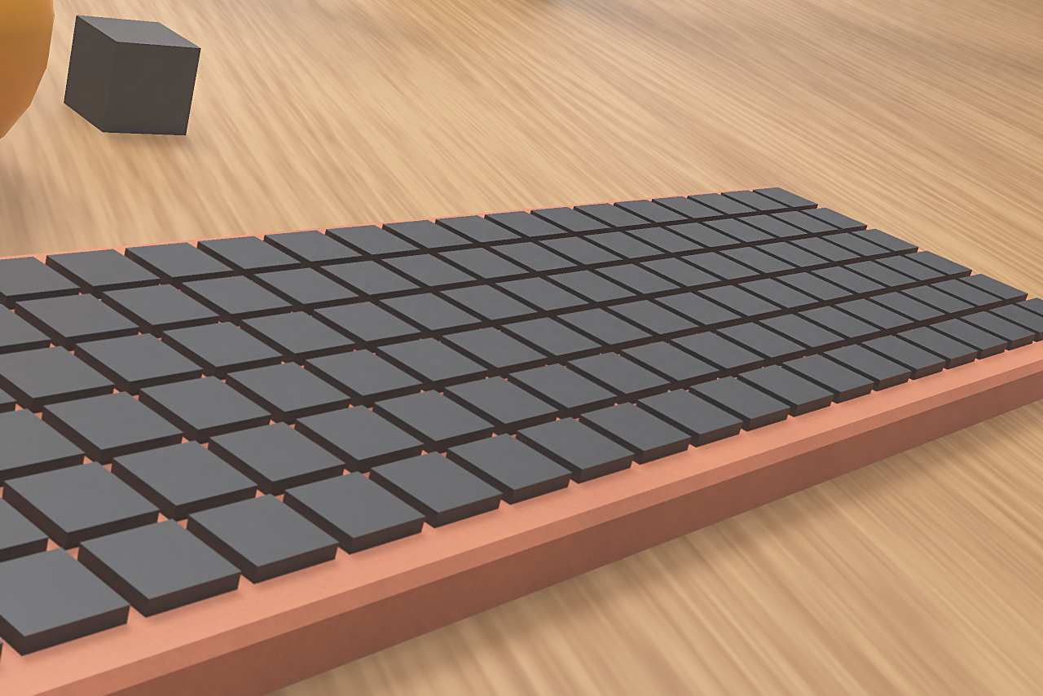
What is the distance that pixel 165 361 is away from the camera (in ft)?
0.933

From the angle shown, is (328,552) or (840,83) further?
(840,83)

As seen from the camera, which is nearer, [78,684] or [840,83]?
[78,684]

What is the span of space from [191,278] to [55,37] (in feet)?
0.849

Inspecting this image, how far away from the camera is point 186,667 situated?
0.688 ft

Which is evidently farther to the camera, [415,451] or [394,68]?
[394,68]

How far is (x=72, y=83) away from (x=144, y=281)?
0.179m

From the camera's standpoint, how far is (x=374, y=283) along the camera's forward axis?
349 mm

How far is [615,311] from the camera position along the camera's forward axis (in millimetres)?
371

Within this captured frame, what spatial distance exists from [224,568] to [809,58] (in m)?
0.776

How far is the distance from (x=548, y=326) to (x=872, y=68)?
673 millimetres

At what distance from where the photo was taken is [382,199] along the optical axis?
468 millimetres

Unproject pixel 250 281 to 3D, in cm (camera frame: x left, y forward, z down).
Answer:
(5.6, 33.1, -1.4)

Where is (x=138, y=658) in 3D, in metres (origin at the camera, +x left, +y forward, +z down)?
(0.049, 0.205, 0.040)

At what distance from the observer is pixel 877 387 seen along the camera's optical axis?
373 millimetres

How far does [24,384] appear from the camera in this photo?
0.263 meters

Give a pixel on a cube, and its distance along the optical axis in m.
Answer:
[131,76], 0.459 m

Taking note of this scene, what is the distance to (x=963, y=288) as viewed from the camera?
467 mm
